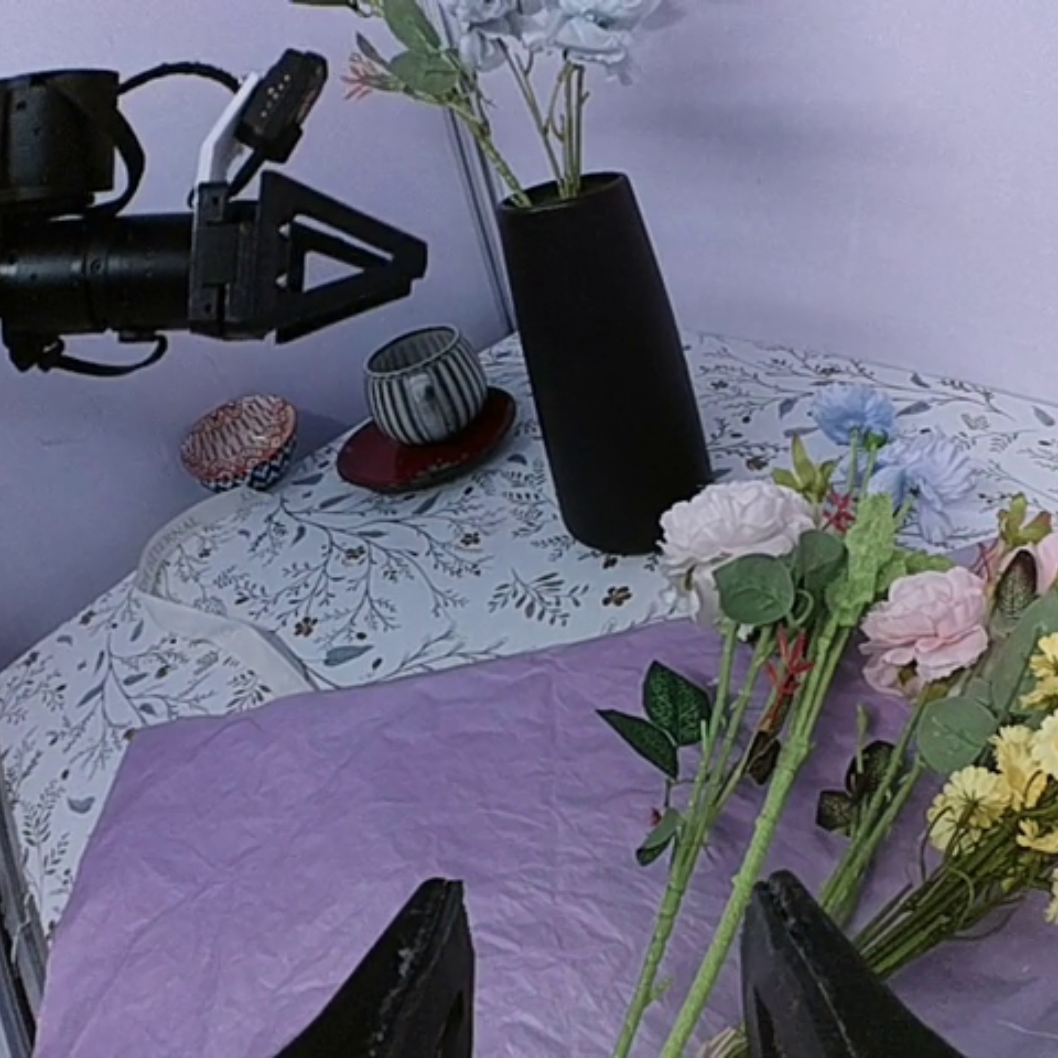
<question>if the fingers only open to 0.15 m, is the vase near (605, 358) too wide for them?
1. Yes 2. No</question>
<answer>2. No</answer>
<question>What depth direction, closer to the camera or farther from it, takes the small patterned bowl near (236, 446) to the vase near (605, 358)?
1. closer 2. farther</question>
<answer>1. closer</answer>
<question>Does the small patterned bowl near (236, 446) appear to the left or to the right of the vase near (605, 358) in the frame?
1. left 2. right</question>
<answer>1. left</answer>
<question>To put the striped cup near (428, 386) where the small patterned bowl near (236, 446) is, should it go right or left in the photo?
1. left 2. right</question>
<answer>1. left</answer>
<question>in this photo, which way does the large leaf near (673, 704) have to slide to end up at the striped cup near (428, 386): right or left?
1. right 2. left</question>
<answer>2. left</answer>
